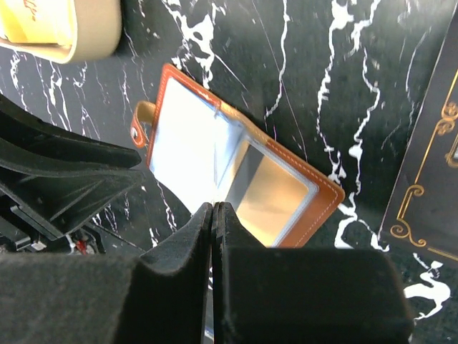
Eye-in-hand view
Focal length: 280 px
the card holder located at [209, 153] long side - 174 millimetres.
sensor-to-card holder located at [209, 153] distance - 210 millimetres.
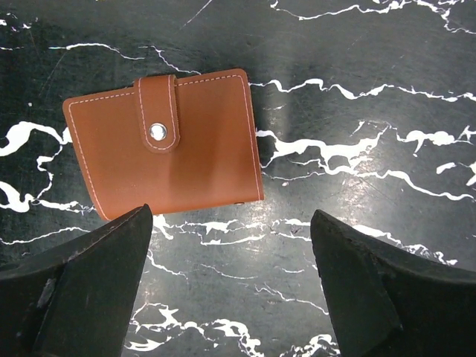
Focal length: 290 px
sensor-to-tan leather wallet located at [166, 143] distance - 163 millimetres.
